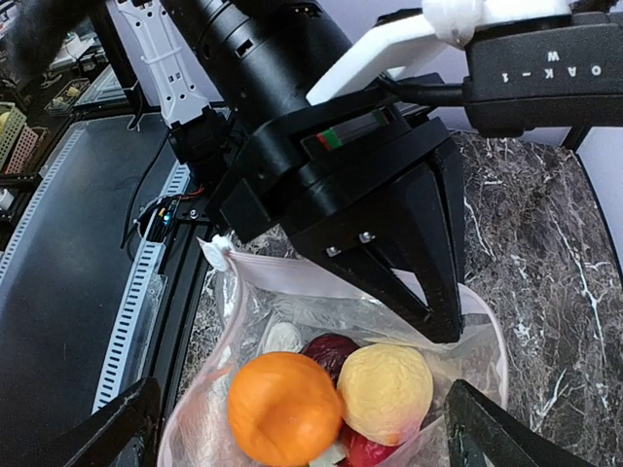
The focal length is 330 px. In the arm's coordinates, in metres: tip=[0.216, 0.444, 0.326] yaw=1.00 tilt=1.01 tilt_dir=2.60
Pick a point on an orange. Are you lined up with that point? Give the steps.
Orange: at (284, 403)
Going straight down, the gripper lands at: (312, 412)
Gap right in the picture ≈ -0.016 m
Gap up in the picture ≈ 0.005 m
Picture right, in the arm's axes = (cos(yaw), sin(yaw)) = (cos(1.00), sin(1.00)) = (0.540, 0.841)
Picture up, in the arm's axes = (-sin(yaw), cos(yaw)) = (-0.841, 0.540)
Move = gap right * picture right + gap up * picture up = -0.016 * (0.540, 0.841) + 0.005 * (-0.841, 0.540) = (-0.013, -0.011) m
Goal = tip + move = (0.216, 0.444) + (-0.013, -0.011) = (0.203, 0.433) m
Distance to move = sqrt((-0.013)^2 + (-0.011)^2) = 0.017 m
Lined up (within 0.02 m)? 0.017 < 0.02, so yes
